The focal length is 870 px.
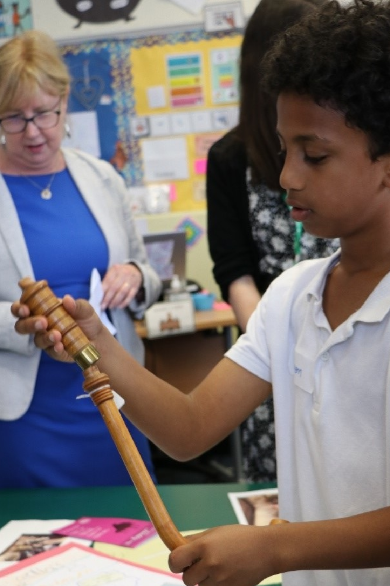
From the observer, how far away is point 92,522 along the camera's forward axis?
1389 mm

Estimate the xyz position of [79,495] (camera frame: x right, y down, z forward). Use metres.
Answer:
(-0.21, 0.36, 1.52)

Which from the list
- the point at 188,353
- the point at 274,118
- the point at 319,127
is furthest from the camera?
the point at 188,353

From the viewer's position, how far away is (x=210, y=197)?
5.93 feet

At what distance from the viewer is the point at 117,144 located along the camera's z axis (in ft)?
12.1

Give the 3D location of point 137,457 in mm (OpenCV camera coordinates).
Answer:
(-53, 154, 808)

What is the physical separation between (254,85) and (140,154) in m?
2.09

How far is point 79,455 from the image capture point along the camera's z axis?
1.74m

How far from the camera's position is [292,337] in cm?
99

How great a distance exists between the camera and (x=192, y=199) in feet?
12.2

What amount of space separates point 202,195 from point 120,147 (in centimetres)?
40

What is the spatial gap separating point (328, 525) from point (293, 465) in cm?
16

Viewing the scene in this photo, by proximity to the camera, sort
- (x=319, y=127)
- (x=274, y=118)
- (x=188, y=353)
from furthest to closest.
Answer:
(x=188, y=353)
(x=274, y=118)
(x=319, y=127)

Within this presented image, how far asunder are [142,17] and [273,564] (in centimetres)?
316

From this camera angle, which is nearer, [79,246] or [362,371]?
[362,371]

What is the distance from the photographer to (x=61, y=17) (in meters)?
3.59

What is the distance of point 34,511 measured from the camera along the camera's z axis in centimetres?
146

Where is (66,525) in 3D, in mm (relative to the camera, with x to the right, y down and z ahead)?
(-208, 376, 1385)

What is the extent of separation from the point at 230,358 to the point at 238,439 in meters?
2.10

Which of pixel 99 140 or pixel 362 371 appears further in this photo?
pixel 99 140

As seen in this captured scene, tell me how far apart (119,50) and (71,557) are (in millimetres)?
2742

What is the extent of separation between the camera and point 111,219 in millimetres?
1826
